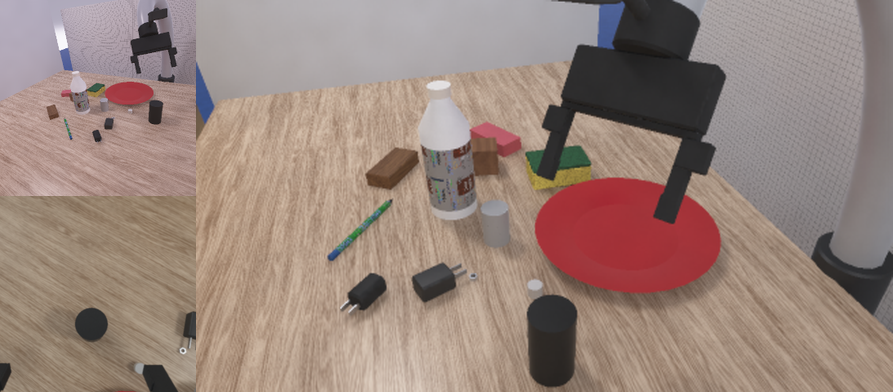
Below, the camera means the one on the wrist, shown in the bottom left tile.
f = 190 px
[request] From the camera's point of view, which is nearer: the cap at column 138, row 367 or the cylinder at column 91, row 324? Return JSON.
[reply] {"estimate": "cylinder"}
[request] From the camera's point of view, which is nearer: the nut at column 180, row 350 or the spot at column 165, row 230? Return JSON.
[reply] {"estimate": "nut at column 180, row 350"}
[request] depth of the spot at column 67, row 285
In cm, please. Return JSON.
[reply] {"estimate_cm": 36.7}
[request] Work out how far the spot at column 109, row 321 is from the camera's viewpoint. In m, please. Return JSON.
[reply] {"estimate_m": 0.348}
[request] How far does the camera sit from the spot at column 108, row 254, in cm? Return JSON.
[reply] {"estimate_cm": 38.6}
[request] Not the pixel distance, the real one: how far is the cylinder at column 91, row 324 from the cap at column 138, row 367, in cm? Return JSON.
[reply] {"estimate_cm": 12.1}
